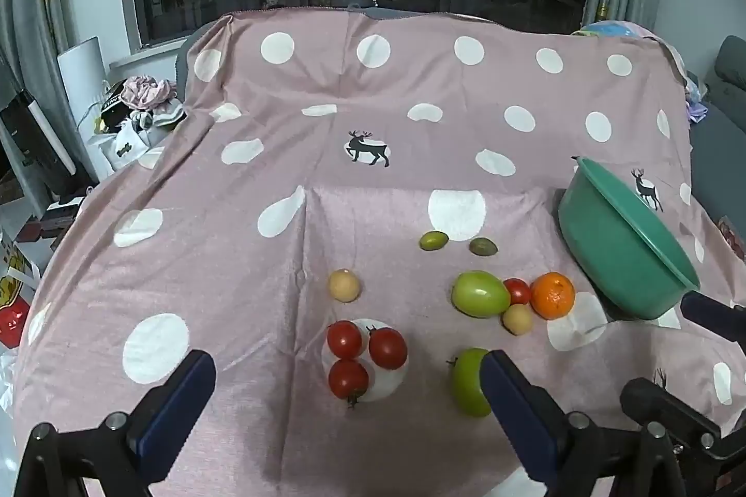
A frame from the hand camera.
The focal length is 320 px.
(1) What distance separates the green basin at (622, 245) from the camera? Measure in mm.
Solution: Approximately 200 mm.
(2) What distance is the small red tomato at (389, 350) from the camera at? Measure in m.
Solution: Approximately 0.217 m.
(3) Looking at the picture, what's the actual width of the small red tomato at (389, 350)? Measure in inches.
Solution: Approximately 1.1 in.
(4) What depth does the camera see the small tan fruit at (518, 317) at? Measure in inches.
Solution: Approximately 9.4 in.
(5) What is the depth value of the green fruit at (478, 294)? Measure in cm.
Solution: Approximately 24.4 cm.
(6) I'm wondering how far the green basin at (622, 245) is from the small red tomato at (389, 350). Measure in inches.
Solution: Approximately 8.7 in.
